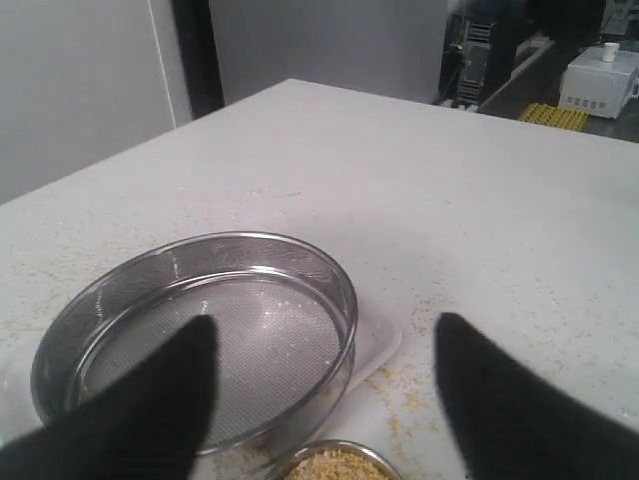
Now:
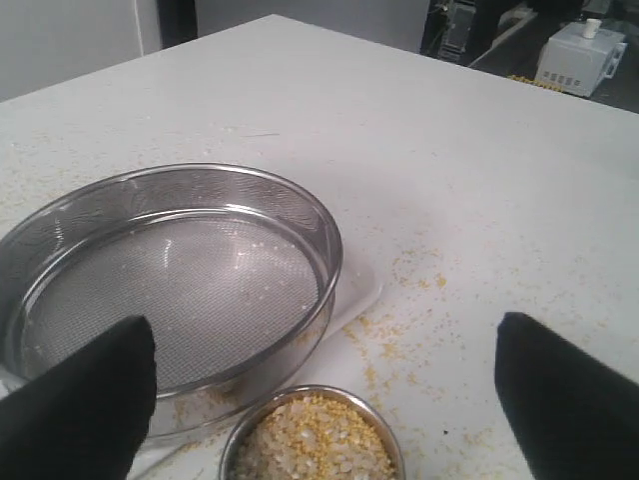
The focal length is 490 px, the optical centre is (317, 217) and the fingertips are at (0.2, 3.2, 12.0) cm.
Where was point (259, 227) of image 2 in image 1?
[283, 286]
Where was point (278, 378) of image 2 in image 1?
[305, 431]
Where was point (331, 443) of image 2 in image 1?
out of view
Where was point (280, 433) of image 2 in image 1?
out of view
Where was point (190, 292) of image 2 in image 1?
[223, 352]
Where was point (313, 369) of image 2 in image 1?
[338, 421]
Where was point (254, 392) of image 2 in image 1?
[284, 445]
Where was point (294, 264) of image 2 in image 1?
[316, 320]
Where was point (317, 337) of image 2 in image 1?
[340, 390]
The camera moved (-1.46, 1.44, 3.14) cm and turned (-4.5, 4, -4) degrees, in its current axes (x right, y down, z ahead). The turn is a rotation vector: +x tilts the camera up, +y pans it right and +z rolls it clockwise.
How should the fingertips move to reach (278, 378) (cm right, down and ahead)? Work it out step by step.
In image 1: (305, 431)
Lens distortion: small
With the camera's turn undone = (305, 431) rotated by (4.5, -4, 4) degrees = (258, 385)
Shift in x = 258 - 278 = -20 px
Pixels from centre = 258 - 317 = -59 px
Depth = (focal length * move right - pixels from centre * move ahead) / shift = (490 * (-1.46) - (-59) * 3.14) / (-20) = (-715.4 - (-185.26)) / (-20) = -530.14 / (-20) = 26.5 cm
Right of the camera = (x - centre x) * depth / focal length = (278 - 317) * 26.5 / 490 = -2.1 cm
Down from the camera = (y - centre y) * depth / focal length = (378 - 217) * 26.5 / 490 = 8.7 cm
Offset = (right, down, depth) - fingertips = (-2.1, 8.7, 26.5) - (0.2, 3.2, 12.0) = (-2.3, 5.5, 14.5) cm
Would closing now pinch that exact spot? no
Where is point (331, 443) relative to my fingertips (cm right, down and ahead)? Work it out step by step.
In image 1: out of view, so can't triangulate
Estimated depth ≈ 19.5 cm
Right of the camera = (x - centre x) * depth / focal length = (331 - 317) * 19.5 / 490 = 0.6 cm
Down from the camera = (y - centre y) * depth / focal length = (443 - 217) * 19.5 / 490 = 9.0 cm
Offset = (right, down, depth) - fingertips = (0.6, 9.0, 19.5) - (0.2, 3.2, 12.0) = (0.4, 5.8, 7.5) cm
Would closing now pinch that exact spot? no
